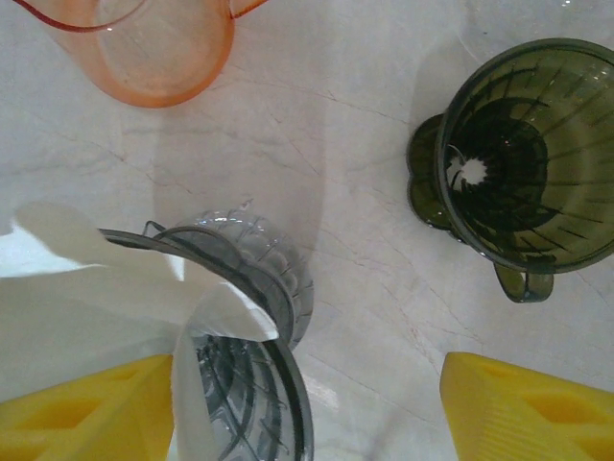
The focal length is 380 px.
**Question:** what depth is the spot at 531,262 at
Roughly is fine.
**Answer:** Maybe 18 cm.

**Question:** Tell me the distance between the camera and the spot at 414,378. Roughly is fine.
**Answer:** Roughly 27 cm from the viewpoint.

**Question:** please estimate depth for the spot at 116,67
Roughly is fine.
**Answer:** It's roughly 25 cm from the lens.

